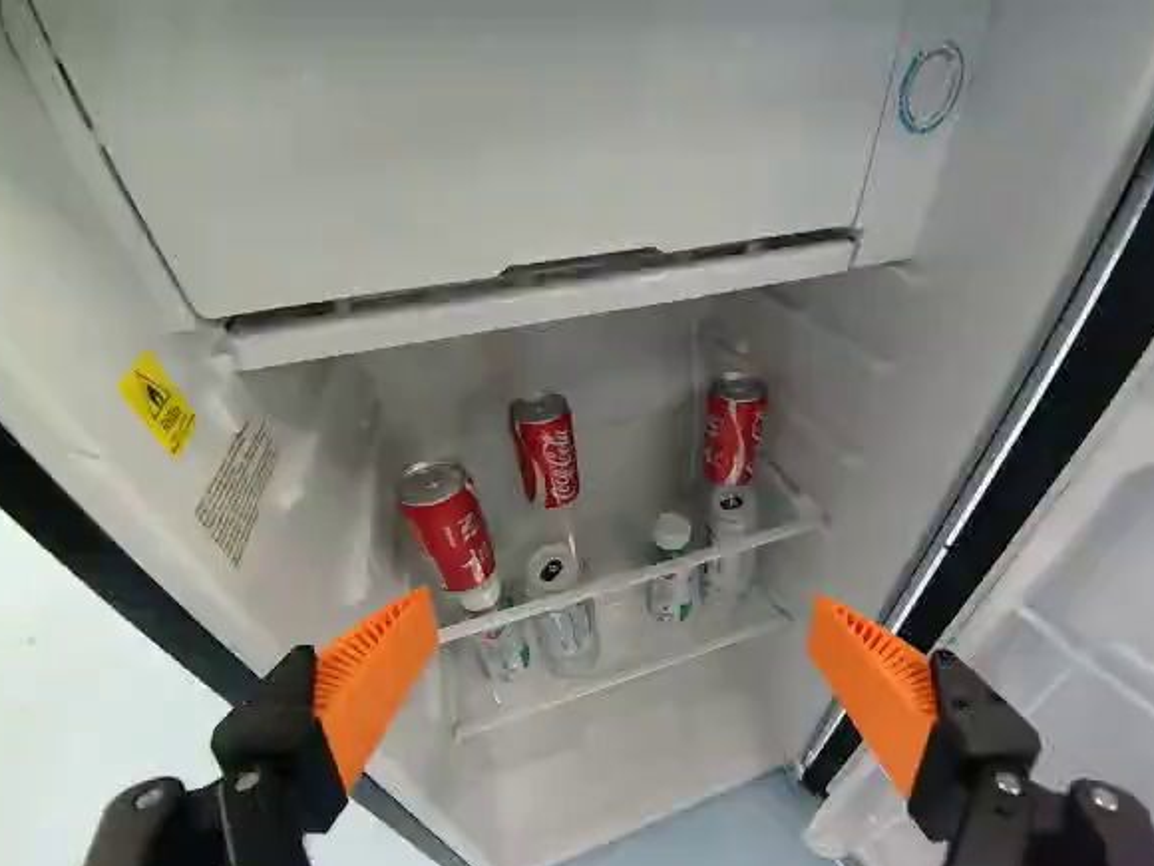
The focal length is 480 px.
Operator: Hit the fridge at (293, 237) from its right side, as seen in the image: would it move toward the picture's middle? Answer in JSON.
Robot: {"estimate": "no"}
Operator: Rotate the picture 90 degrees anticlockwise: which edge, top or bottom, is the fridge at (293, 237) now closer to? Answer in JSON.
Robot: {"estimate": "bottom"}
